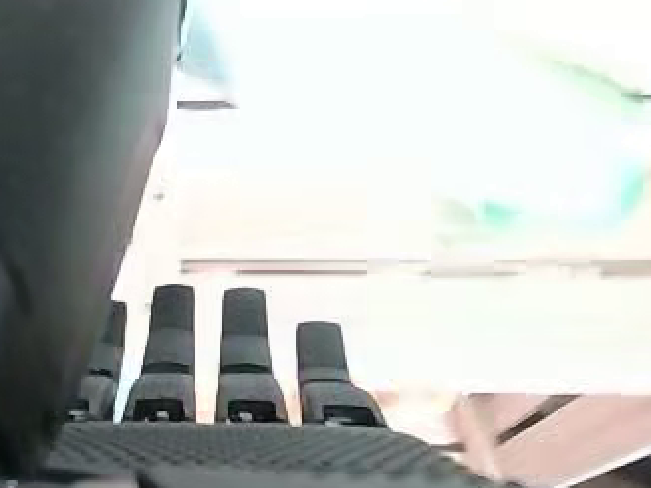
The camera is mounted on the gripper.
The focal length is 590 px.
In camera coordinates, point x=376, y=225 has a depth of 39.6 centimetres.
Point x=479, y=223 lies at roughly 40.3 centimetres from the camera.
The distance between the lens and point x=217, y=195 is 39.2 centimetres.
